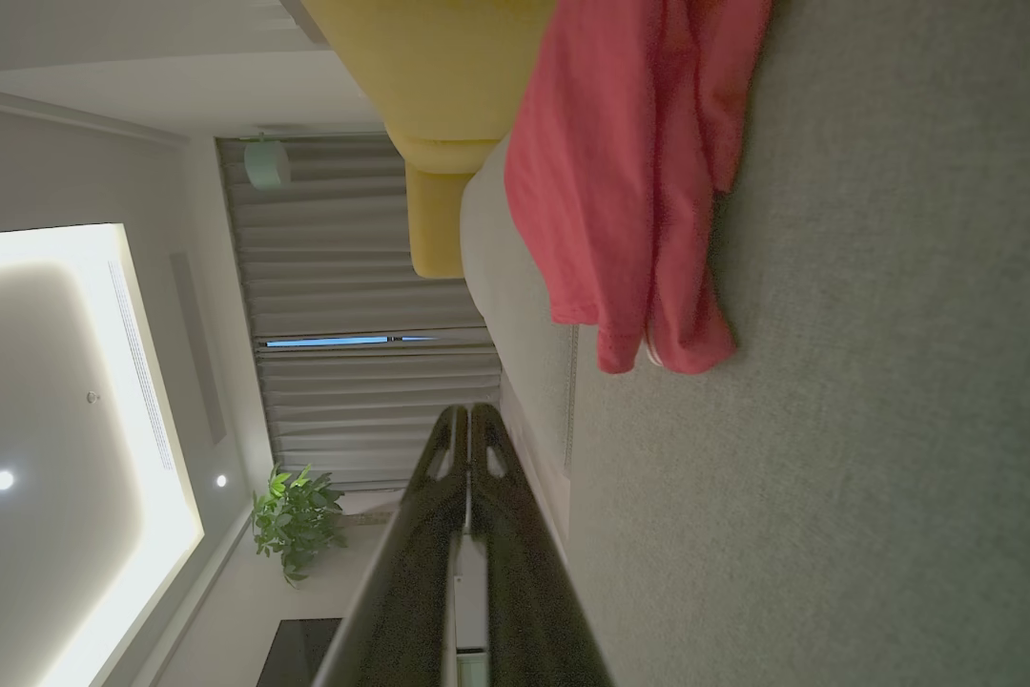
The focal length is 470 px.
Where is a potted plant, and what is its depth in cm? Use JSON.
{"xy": [296, 511], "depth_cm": 332.7}
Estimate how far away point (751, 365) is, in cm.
16.7
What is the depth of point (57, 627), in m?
2.341
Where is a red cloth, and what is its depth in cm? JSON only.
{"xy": [627, 136], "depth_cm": 17.5}
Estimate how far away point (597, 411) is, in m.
0.334
